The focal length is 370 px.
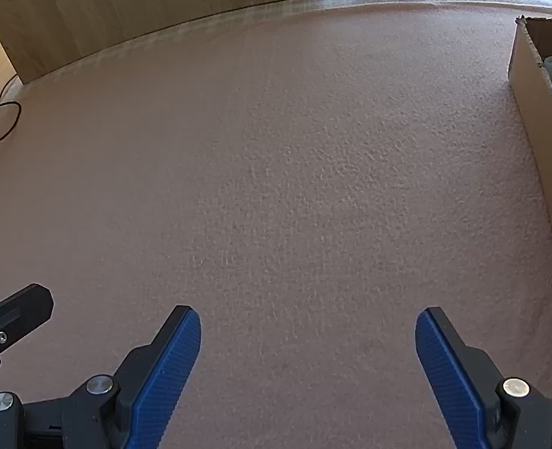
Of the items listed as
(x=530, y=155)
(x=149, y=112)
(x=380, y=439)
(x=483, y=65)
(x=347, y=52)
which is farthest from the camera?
(x=149, y=112)

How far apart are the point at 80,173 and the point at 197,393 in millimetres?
253

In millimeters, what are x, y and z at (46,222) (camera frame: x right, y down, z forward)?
(-232, 0, 320)

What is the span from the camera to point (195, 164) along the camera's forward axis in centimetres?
29.2

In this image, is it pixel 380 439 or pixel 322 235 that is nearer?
pixel 380 439

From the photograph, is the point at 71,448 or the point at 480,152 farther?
the point at 480,152

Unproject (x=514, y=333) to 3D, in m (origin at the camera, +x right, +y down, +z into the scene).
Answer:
(0.132, 0.063, 0.168)

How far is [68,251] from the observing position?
0.956 feet

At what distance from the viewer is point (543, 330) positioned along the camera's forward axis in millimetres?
163

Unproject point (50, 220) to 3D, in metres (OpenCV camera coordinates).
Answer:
(-0.226, -0.003, 0.319)

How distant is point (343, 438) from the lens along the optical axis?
0.171m

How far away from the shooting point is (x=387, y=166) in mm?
243

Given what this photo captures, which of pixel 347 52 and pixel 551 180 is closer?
pixel 551 180

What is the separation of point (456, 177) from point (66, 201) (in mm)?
344

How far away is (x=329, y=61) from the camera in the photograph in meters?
0.312

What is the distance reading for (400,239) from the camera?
216mm

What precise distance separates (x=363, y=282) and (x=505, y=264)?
0.088 metres

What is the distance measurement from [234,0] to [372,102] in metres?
0.263

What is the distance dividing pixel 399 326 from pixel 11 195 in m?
0.442

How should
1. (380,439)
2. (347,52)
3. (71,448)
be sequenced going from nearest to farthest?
1. (71,448)
2. (380,439)
3. (347,52)

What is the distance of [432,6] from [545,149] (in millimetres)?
230

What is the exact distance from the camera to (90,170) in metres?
0.335

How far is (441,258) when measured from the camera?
7.98 inches
